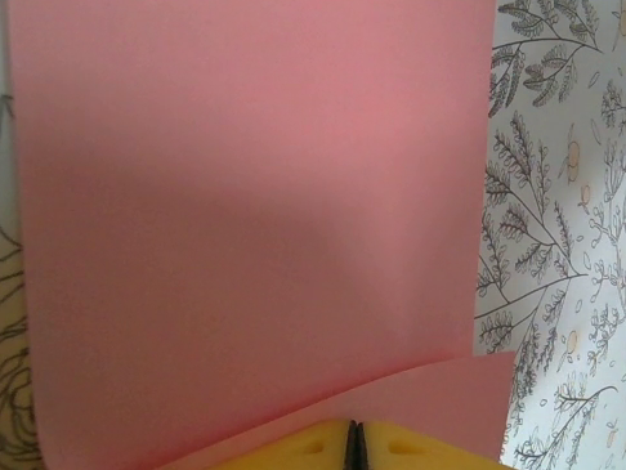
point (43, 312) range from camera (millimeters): 60
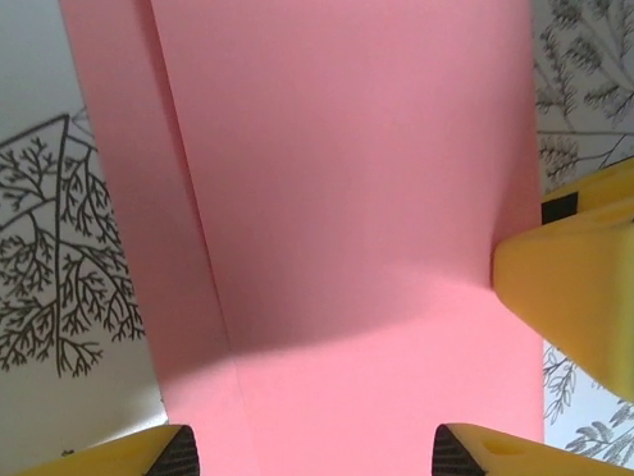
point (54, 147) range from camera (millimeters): 87
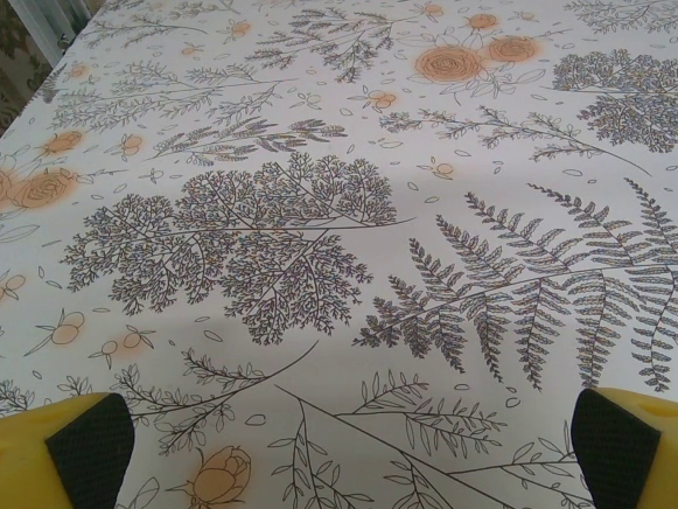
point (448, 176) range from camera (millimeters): 219
